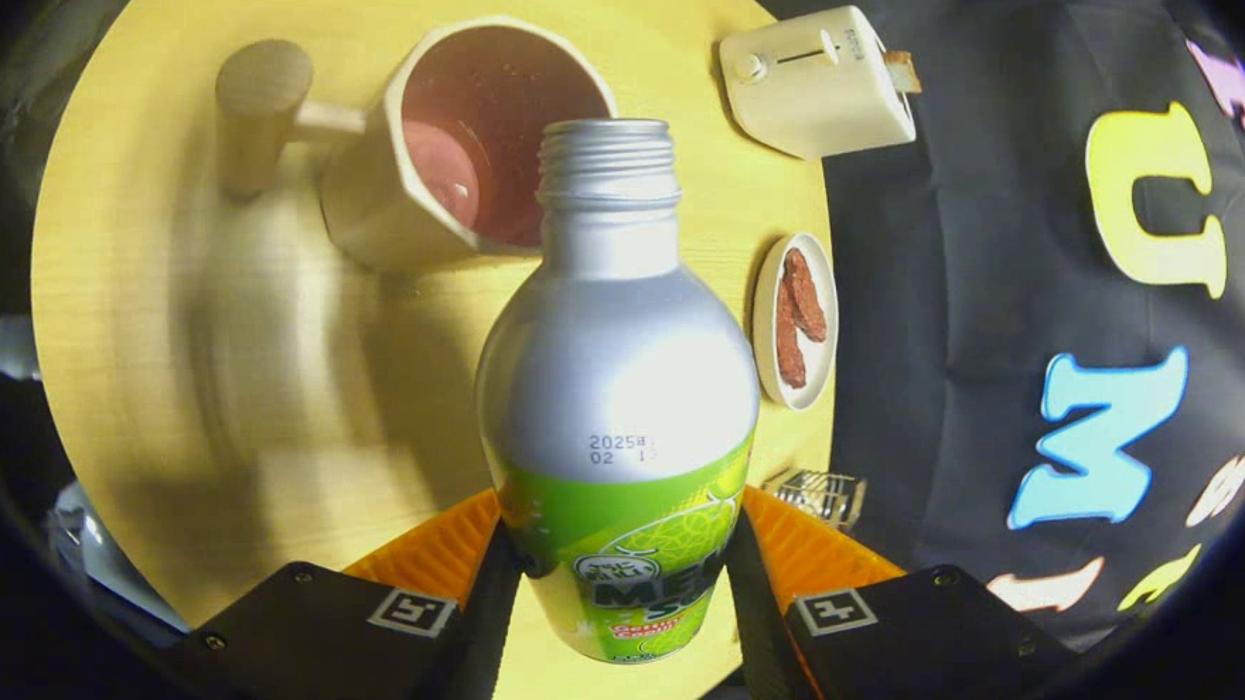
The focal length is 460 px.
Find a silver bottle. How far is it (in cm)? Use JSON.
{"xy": [614, 375], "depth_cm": 8.2}
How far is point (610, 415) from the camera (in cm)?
8.1
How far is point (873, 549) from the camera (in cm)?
62.5
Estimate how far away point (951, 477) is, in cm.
55.1
